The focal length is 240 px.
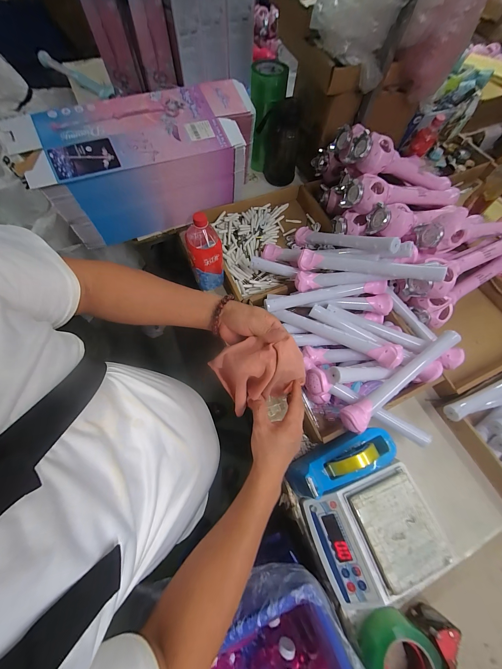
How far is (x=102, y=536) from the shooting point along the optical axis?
7.19 inches

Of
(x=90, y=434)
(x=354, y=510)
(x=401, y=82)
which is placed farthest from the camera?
(x=401, y=82)

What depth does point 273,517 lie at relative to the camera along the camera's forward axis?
0.653 metres

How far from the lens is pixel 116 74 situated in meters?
0.973

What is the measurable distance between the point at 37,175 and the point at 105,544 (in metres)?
0.701

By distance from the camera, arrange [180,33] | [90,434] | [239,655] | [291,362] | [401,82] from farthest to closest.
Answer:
[180,33]
[401,82]
[239,655]
[291,362]
[90,434]

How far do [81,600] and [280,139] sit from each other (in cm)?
111.6

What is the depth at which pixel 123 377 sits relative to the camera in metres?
0.296

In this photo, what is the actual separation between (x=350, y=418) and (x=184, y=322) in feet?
1.188

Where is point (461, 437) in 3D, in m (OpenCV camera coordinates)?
(0.489, 0.239, 0.567)

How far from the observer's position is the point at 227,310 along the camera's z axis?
1.168ft

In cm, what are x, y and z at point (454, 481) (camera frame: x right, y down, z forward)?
(45.3, 32.7, 54.4)

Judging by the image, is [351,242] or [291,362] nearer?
[291,362]

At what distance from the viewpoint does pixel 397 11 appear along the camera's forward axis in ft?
1.761

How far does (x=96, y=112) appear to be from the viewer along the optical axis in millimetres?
582

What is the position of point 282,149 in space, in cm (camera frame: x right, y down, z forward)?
(11.4, -67.1, 88.5)

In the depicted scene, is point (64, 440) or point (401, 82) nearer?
point (64, 440)

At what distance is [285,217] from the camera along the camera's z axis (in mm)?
830

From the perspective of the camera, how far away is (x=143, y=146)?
590 millimetres

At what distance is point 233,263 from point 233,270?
2.3 centimetres

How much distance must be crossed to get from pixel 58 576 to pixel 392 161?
93.4cm

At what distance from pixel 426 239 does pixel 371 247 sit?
19.4 cm

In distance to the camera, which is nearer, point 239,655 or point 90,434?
point 90,434
